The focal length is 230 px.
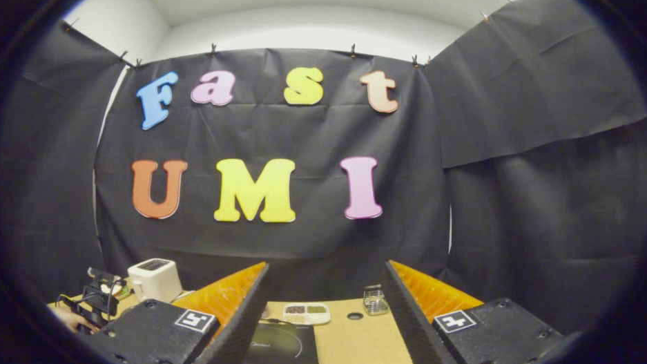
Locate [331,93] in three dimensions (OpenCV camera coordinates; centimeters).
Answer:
(3.9, -53.2, 109.3)

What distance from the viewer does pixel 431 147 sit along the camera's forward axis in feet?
3.344

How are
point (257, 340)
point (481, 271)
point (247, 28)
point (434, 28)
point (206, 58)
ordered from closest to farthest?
point (257, 340) → point (481, 271) → point (206, 58) → point (247, 28) → point (434, 28)

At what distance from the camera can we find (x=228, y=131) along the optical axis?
992mm

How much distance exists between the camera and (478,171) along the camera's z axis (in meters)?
0.777

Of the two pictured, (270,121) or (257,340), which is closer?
(257,340)

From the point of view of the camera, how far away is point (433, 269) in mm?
894

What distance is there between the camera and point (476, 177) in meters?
0.785

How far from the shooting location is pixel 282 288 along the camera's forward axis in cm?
86.9

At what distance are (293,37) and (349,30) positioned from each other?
0.481 m

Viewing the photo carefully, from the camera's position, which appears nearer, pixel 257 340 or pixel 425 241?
pixel 257 340

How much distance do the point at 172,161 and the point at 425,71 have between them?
156.0 cm

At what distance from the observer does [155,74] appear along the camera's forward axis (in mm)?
900

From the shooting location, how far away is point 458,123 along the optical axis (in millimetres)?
894

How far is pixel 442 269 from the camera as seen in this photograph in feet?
2.931

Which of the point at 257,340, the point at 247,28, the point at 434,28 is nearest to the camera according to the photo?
the point at 257,340

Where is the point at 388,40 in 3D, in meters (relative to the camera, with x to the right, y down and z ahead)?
(0.504, -1.255, 1.347)

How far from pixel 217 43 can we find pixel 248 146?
101.7 cm

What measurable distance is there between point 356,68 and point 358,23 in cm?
82.6

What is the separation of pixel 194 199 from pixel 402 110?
1.148m

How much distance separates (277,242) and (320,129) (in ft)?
2.052

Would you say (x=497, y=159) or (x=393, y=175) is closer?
(x=497, y=159)

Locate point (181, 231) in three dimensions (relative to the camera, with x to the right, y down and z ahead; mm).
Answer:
(-644, 254, 838)
